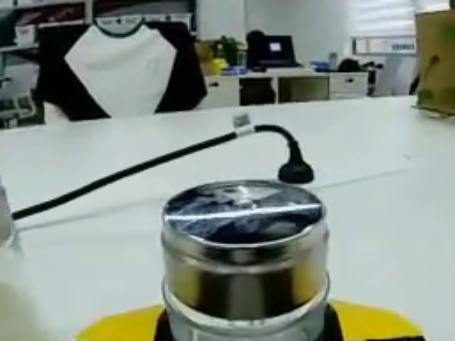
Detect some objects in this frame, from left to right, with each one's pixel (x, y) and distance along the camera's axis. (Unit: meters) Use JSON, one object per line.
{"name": "black and white shirt", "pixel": [87, 71], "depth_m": 0.889}
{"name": "brown cardboard box", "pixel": [204, 50], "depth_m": 2.774}
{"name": "green potted plant", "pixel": [227, 48], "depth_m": 3.041}
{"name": "black computer monitor", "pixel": [268, 52], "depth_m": 3.208}
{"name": "white office chair", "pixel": [397, 76], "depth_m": 2.967}

